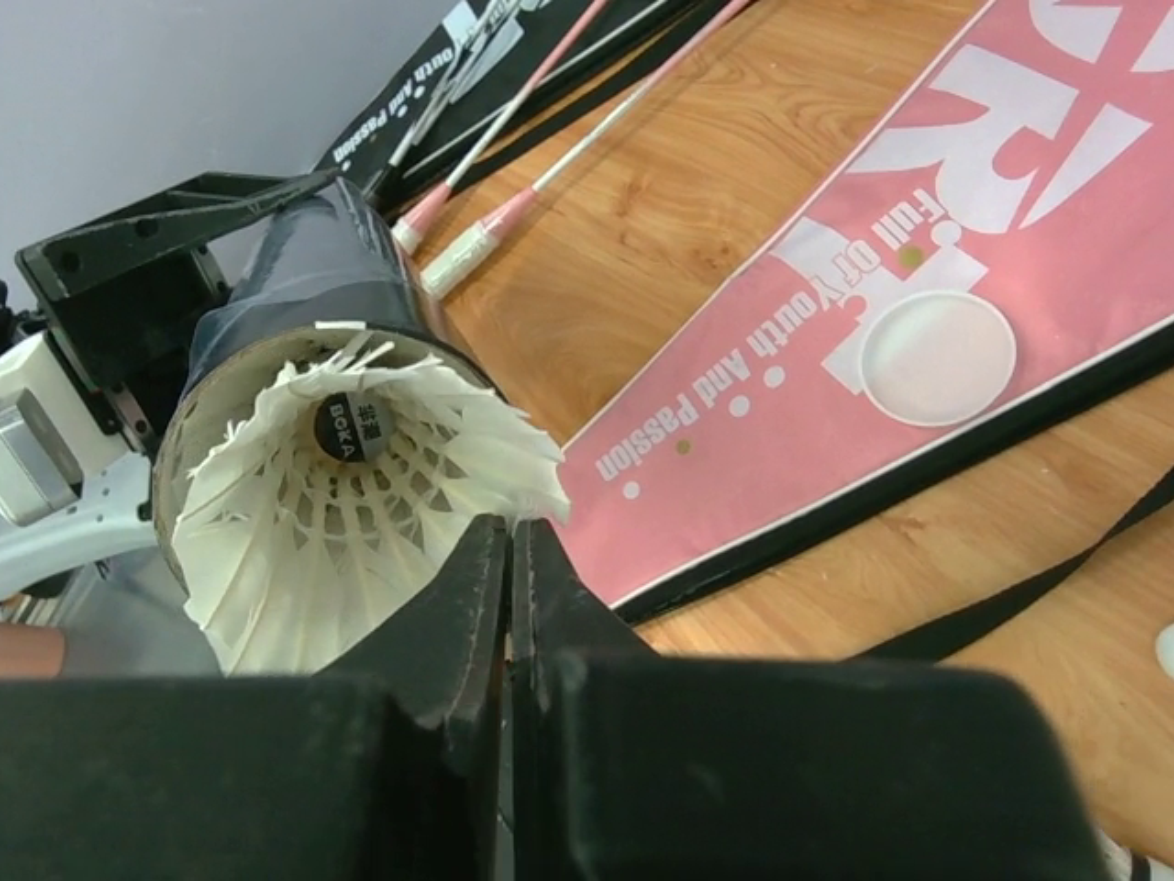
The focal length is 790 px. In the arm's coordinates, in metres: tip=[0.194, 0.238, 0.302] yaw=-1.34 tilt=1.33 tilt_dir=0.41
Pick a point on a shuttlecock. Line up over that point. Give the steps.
Shuttlecock: at (378, 450)
Where the gripper would land: (868, 669)
Error right in the image ≈ -0.020 m
Error up in the image ≈ 0.018 m
Image right, in the arm's axes = (cos(yaw), sin(yaw)) = (cos(-1.34), sin(-1.34)) = (0.229, -0.973)
Image up, in the arm's axes = (-sin(yaw), cos(yaw)) = (0.973, 0.229)
Move = error right * image right + error up * image up = -0.020 * (0.229, -0.973) + 0.018 * (0.973, 0.229) = (0.013, 0.024) m
Target = tip + move = (0.194, 0.238) + (0.013, 0.024) = (0.207, 0.262) m
Length of the move = sqrt(0.013^2 + 0.024^2) = 0.027 m
Lined up before the move (within 0.02 m)? 0.027 >= 0.02, so no
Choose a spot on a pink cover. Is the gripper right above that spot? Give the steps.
Pink cover: at (1053, 206)
Where the gripper would land: (868, 669)
Error right in the image ≈ 0.120 m
Error up in the image ≈ 0.194 m
Image right, in the arm's axes = (cos(yaw), sin(yaw)) = (cos(-1.34), sin(-1.34)) = (0.229, -0.973)
Image up, in the arm's axes = (-sin(yaw), cos(yaw)) = (0.973, 0.229)
Move = error right * image right + error up * image up = 0.120 * (0.229, -0.973) + 0.194 * (0.973, 0.229) = (0.216, -0.072) m
Target = tip + move = (0.194, 0.238) + (0.216, -0.072) = (0.410, 0.166) m
Length of the move = sqrt(0.216^2 + (-0.072)^2) = 0.228 m
Lined up (within 0.02 m)? 0.228 >= 0.02, so no
